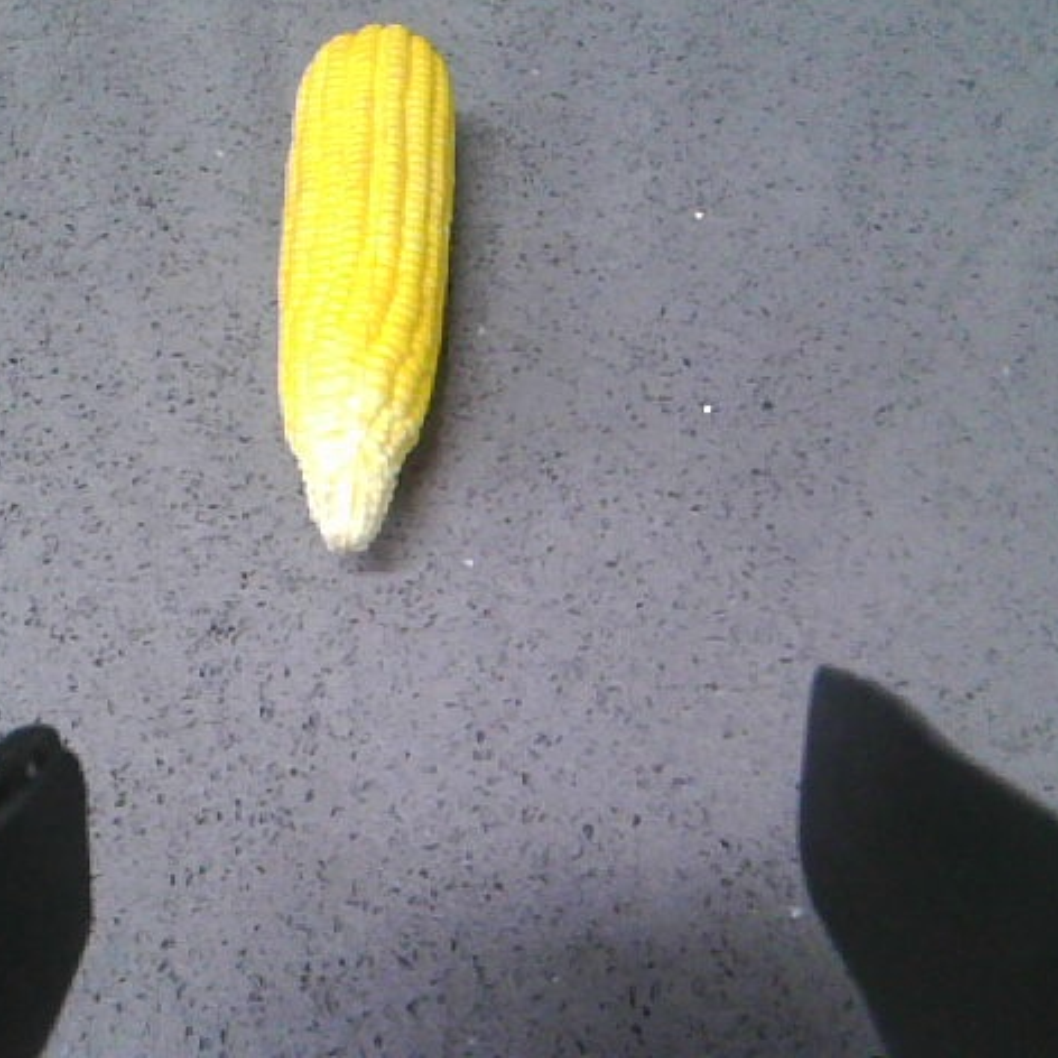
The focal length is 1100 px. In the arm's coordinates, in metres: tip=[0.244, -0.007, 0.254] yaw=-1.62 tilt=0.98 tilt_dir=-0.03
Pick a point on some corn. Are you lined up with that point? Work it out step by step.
Corn: pixel (375, 126)
Where the gripper would land if it went straight down: (479, 1042)
Error right in the image ≈ -0.023 m
Error up in the image ≈ 0.236 m
Image right, in the arm's axes = (cos(yaw), sin(yaw)) = (cos(-1.62), sin(-1.62)) = (-0.049, -0.999)
Image up, in the arm's axes = (-sin(yaw), cos(yaw)) = (0.999, -0.049)
Move = error right · image right + error up · image up = -0.023 · (-0.049, -0.999) + 0.236 · (0.999, -0.049) = (0.237, 0.011) m
Goal = tip + move = (0.244, -0.007) + (0.237, 0.011) = (0.481, 0.004) m
Length of the move = √(0.237² + 0.011²) = 0.237 m
Lined up (within 0.02 m)? 0.237 ≥ 0.02, so no
